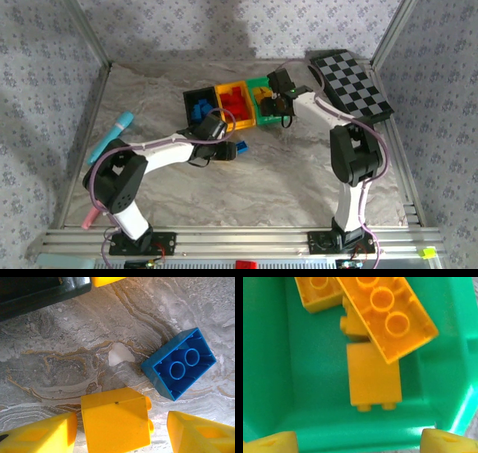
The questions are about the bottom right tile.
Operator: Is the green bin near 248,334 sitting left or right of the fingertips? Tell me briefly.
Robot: The answer is left.
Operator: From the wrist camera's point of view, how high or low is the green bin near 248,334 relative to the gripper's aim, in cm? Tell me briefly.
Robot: 3.3 cm up in the tool frame.
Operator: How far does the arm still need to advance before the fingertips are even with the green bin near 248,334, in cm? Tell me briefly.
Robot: Still 4.1 cm.
